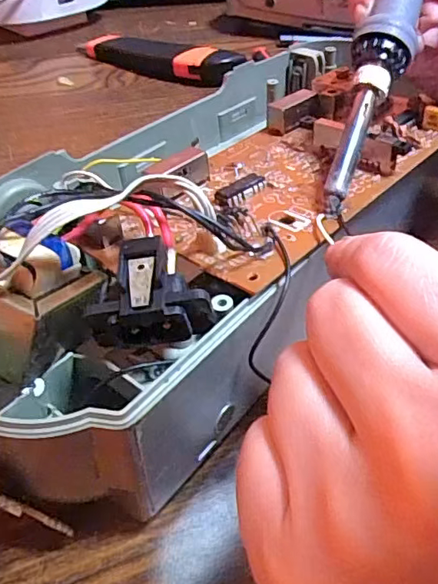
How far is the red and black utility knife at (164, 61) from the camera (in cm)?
45.0
